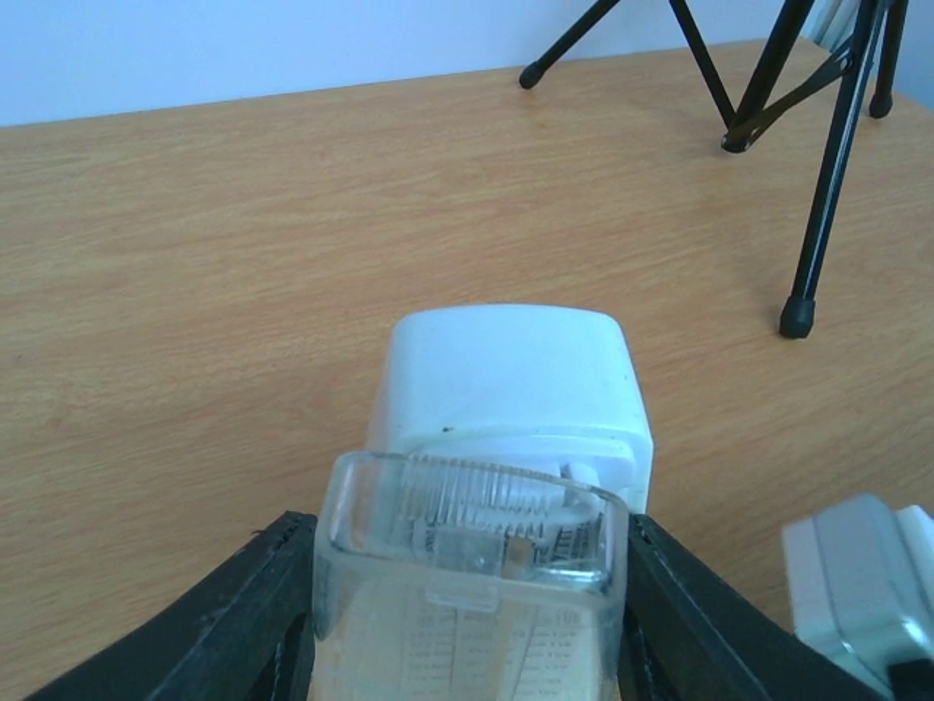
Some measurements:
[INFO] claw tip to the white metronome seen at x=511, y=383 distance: 3 cm
